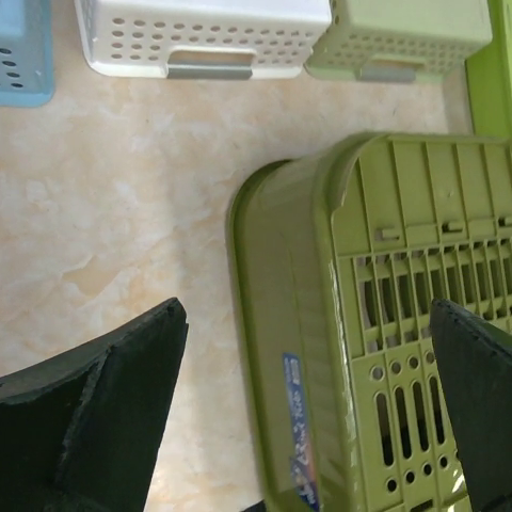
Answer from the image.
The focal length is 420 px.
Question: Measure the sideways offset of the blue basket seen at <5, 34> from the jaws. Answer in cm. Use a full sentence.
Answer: To be in line with the blue basket seen at <5, 34>, the fingertips should slide 19.0 centimeters left.

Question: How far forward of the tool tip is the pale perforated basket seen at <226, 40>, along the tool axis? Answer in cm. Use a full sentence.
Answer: The gripper's remaining advance to be level with the pale perforated basket seen at <226, 40> is 28.6 centimeters.

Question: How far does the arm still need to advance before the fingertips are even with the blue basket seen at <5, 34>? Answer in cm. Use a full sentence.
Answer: The forward distance from the fingertips along the approach axis to the blue basket seen at <5, 34> is 18.8 centimeters.

